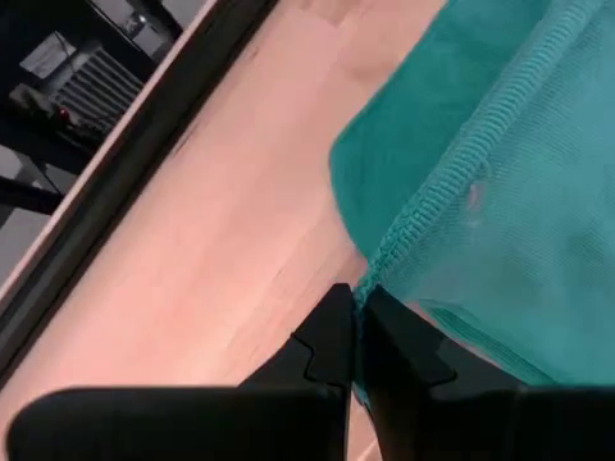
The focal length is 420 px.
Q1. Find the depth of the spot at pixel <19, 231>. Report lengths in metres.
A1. 1.294

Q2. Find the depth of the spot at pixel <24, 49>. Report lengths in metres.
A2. 0.541

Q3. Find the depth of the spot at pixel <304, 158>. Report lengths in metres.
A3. 0.219

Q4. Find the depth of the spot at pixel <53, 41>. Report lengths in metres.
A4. 0.556

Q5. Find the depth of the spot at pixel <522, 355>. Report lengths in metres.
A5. 0.156

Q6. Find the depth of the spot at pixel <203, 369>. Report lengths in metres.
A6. 0.210

